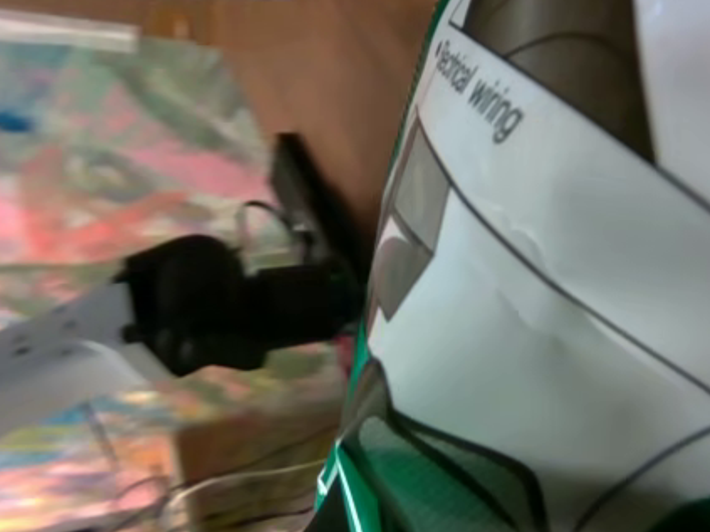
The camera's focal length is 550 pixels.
Range to the spot at (304, 287) (inches)?
=> 16.3 inches
Quick check: how far is the spot at (299, 366) from the spot at (89, 104) (inches)?
=> 36.7 inches
Find the real distance, not the image one, between the spot at (304, 287) and the spot at (135, 249). In inches, please.
=> 29.9 inches
Could you work out the distance between the spot at (401, 83) and the spot at (31, 438) (inches)?
=> 55.6 inches
Tell me if the spot at (299, 366) is nearer to the camera than 200 inches. Reply YES or NO.
=> YES
Please report the distance between the lens and the spot at (31, 438). In inches, please.
=> 54.8 inches
Guess how far the spot at (135, 249) is from the lens. In inches, please.
=> 42.2 inches
